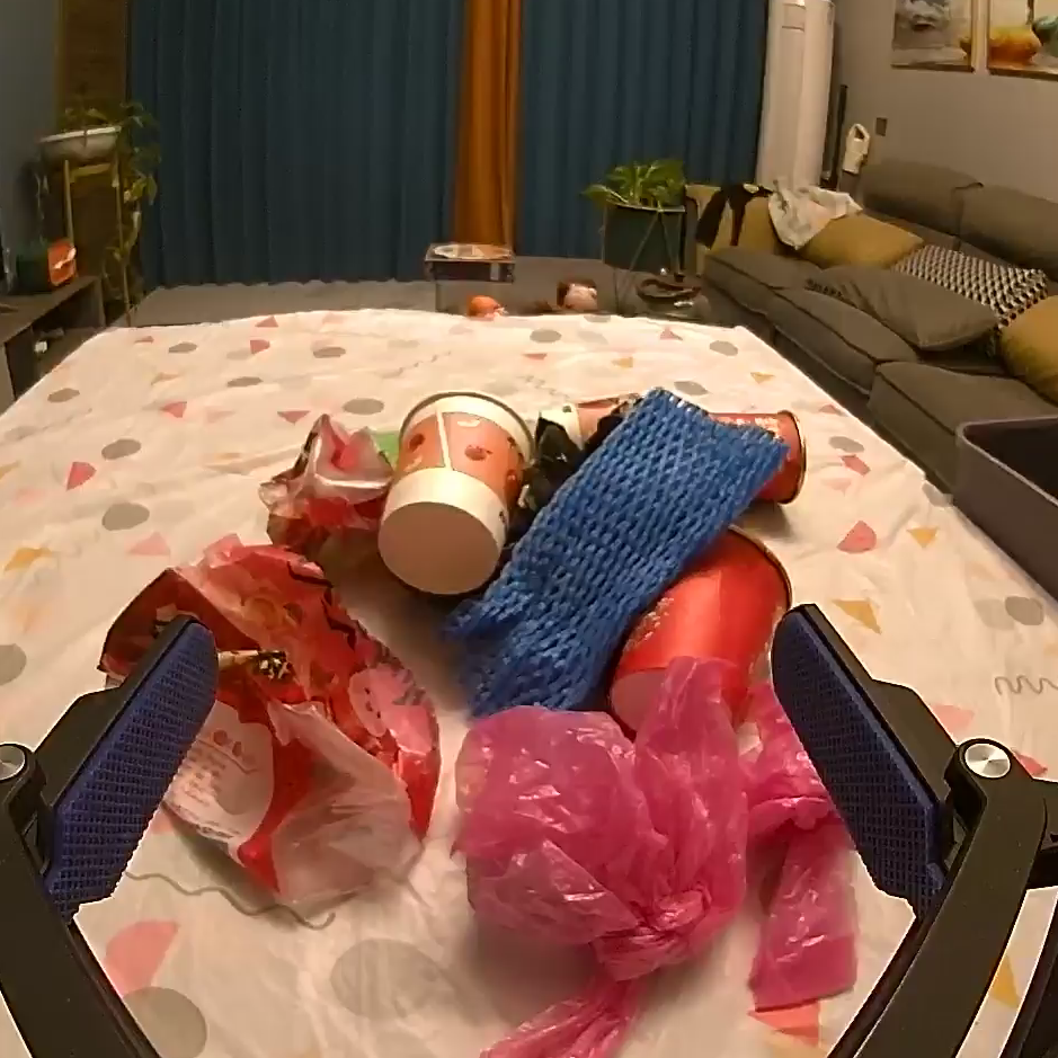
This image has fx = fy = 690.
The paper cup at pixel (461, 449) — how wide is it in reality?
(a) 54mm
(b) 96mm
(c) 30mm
(a) 54mm
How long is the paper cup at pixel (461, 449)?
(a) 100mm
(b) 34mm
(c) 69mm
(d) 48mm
(a) 100mm
